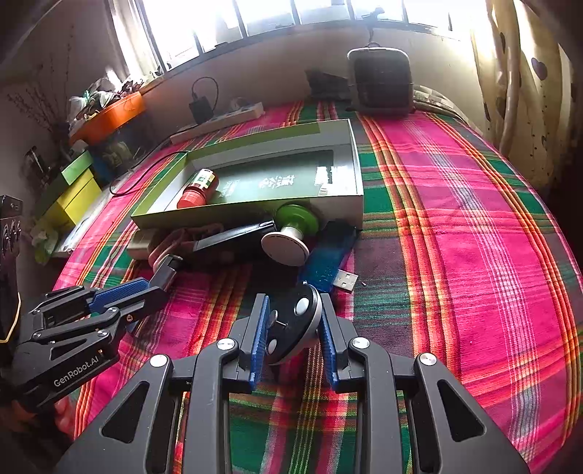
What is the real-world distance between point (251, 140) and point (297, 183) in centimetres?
10.8

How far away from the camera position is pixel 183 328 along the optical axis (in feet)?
0.475

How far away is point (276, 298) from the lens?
5.80 inches

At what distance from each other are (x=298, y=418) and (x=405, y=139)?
0.329m

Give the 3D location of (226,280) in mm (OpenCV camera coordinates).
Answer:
(-49, 27, 167)

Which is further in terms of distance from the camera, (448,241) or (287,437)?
(448,241)

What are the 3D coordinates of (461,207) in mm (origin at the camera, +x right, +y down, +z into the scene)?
(157, -34, 159)

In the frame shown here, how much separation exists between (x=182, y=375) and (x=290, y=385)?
0.222 feet

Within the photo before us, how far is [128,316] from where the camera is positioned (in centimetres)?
11.3

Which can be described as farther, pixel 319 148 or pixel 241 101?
pixel 241 101

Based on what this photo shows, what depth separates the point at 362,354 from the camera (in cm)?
6.9

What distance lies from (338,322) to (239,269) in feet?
0.333

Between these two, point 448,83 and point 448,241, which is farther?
point 448,83

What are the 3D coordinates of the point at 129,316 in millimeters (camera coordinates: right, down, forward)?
(-107, 48, 115)

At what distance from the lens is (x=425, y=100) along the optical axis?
33.8 cm

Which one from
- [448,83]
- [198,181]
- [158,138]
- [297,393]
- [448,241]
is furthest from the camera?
[158,138]

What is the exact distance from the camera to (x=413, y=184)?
0.191 metres

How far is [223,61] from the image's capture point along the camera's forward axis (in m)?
0.434

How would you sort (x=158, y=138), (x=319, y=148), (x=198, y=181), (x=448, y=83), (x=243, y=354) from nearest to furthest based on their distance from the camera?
1. (x=243, y=354)
2. (x=198, y=181)
3. (x=319, y=148)
4. (x=448, y=83)
5. (x=158, y=138)

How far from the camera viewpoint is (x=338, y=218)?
162 mm

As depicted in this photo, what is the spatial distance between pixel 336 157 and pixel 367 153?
0.044m

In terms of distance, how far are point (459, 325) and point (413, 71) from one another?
1.952 feet

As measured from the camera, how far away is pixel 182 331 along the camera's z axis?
0.143 meters
